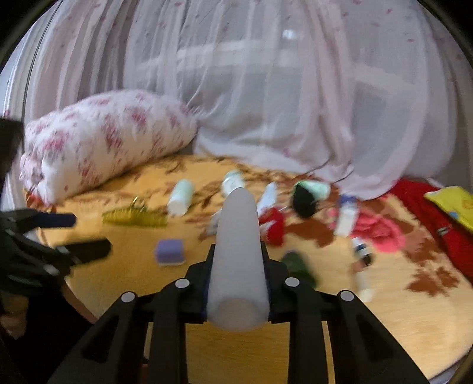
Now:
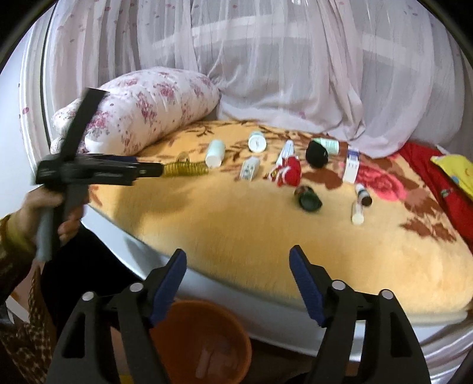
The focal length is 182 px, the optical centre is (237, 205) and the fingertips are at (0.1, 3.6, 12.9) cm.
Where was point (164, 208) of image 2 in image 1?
[105, 276]
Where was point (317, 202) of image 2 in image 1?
[312, 280]
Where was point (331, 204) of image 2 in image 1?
[326, 272]
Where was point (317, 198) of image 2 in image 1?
[312, 272]
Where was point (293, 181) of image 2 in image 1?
[277, 240]
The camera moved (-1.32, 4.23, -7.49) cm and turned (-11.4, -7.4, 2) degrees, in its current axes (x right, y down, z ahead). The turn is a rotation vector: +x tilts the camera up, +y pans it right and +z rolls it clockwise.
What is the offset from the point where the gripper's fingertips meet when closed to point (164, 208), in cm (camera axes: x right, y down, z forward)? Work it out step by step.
Match in image 1: (105, 276)
Lens distortion: too large to triangulate
Depth ≈ 25.2 cm
Right of the camera ≈ -10.8 cm
Down from the camera ≈ 0.6 cm
From the fingertips = (right, down, depth) - fingertips = (-10.8, 0.6, 25.2) - (0.1, 3.6, 12.9) = (-10.9, -3.0, 12.3) cm
If I closed now, would that point be between the fingertips? no
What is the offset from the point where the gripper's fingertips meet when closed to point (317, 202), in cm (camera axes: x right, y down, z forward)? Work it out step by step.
Match in image 1: (312, 280)
Lens distortion: too large to triangulate
Depth ≈ 22.7 cm
Right of the camera ≈ 10.6 cm
Down from the camera ≈ -0.3 cm
From the fingertips = (right, down, depth) - fingertips = (10.6, -0.3, 22.7) - (0.1, 3.6, 12.9) = (10.5, -3.9, 9.8) cm
If I closed now, would that point be between the fingertips? no
